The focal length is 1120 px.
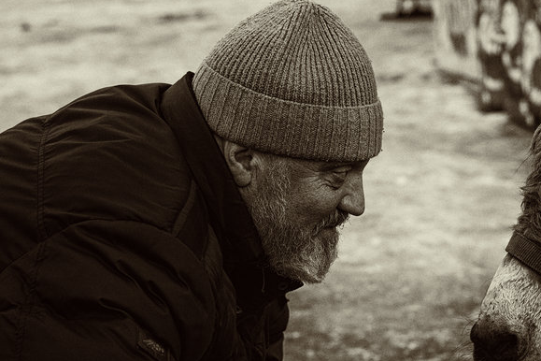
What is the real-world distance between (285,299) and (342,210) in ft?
1.49

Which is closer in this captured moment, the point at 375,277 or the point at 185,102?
the point at 185,102

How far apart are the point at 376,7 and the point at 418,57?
2.88m

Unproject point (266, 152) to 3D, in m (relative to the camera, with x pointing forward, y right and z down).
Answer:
(2.36, -0.01, -0.06)

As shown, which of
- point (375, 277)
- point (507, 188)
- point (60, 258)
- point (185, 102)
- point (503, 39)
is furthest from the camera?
point (503, 39)

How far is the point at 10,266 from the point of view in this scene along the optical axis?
6.76 feet

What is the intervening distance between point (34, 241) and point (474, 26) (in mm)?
7405

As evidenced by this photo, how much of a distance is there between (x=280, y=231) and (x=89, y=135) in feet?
1.52

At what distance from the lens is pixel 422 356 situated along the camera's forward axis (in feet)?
16.3

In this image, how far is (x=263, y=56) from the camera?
2314 millimetres

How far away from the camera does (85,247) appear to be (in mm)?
2031

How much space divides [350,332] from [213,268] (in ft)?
10.2

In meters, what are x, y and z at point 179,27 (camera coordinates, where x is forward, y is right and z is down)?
(12.80, -1.02, -1.73)

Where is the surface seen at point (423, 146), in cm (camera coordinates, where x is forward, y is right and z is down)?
(812, 111, -25)

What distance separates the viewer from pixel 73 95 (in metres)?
9.90

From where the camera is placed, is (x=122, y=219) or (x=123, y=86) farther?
(x=123, y=86)

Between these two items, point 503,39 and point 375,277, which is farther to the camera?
point 503,39

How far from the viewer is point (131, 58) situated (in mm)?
11213

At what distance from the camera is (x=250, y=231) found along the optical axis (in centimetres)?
238

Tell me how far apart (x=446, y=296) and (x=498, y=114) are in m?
3.62

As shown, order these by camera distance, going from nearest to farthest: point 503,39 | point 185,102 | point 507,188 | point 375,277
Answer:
point 185,102 < point 375,277 < point 507,188 < point 503,39

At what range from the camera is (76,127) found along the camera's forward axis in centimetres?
231

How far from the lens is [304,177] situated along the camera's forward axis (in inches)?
94.7
